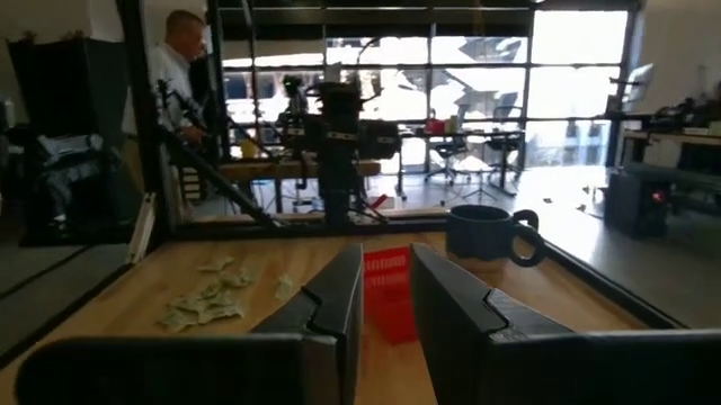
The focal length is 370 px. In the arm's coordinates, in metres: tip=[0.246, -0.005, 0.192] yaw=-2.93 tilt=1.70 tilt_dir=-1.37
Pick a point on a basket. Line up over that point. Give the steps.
Basket: at (388, 294)
Where the gripper would land: below the picture
Gap right in the picture ≈ 0.020 m
Gap up in the picture ≈ 0.364 m
Picture right, in the arm's axes = (cos(yaw), sin(yaw)) = (cos(-2.93), sin(-2.93)) = (-0.978, -0.210)
Picture up, in the arm's axes = (-sin(yaw), cos(yaw)) = (0.210, -0.978)
Move = gap right * picture right + gap up * picture up = 0.020 * (-0.978, -0.210) + 0.364 * (0.210, -0.978) = (0.057, -0.360) m
Goal = tip + move = (0.246, -0.005) + (0.057, -0.360) = (0.303, -0.365) m
Distance to move = sqrt(0.057^2 + (-0.360)^2) = 0.364 m
Lined up before the move (within 0.02 m)? 0.364 >= 0.02, so no
